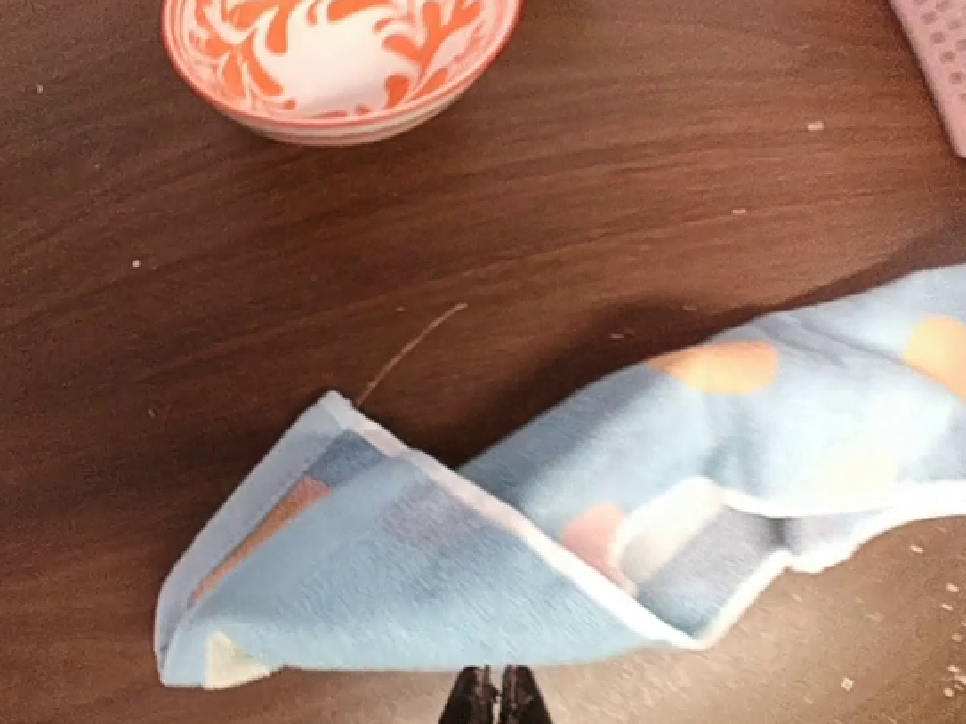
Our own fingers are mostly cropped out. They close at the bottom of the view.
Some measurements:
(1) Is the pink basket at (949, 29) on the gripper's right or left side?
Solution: right
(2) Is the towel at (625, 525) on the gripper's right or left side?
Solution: right
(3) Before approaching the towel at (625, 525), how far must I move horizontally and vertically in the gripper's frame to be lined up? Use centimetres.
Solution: right: 4.5, then down: 3.8
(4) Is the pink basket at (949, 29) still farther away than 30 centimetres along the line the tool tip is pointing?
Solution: No
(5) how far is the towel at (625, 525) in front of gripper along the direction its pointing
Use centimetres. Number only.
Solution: 9.7
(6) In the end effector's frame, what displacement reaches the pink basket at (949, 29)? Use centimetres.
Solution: right: 27.4, then up: 18.2, then forward: 24.9
